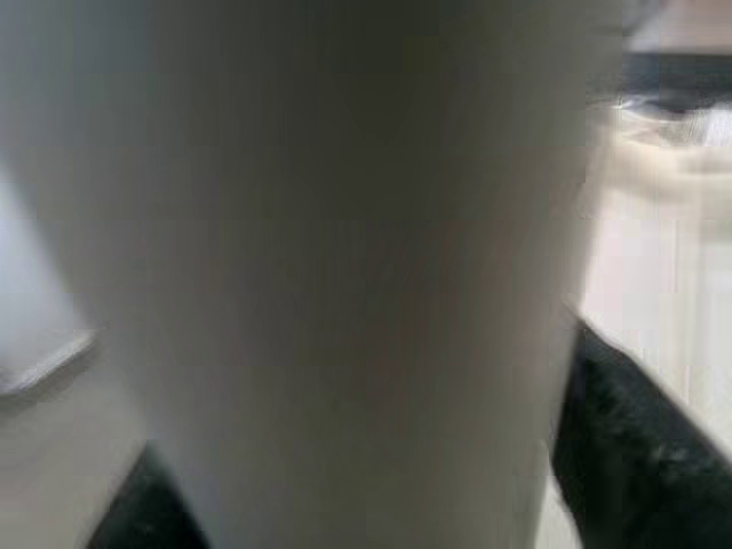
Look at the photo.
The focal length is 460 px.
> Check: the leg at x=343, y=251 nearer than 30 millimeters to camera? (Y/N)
N.
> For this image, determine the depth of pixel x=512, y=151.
Around 56 millimeters.
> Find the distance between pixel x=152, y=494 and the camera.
Around 63 millimeters.
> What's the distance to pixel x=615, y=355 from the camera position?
Around 69 millimeters.
